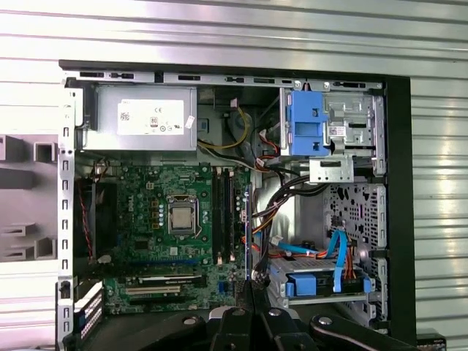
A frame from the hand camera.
The picture puts the motherboard at <178, 251> at a depth of 487 mm.
The true width of the white label at <140, 117> is 43 mm.
The span of the white label at <140, 117> along its longest direction is 79 mm.
distance from the white label at <140, 117> to the motherboard at <178, 251> is roughly 242 mm
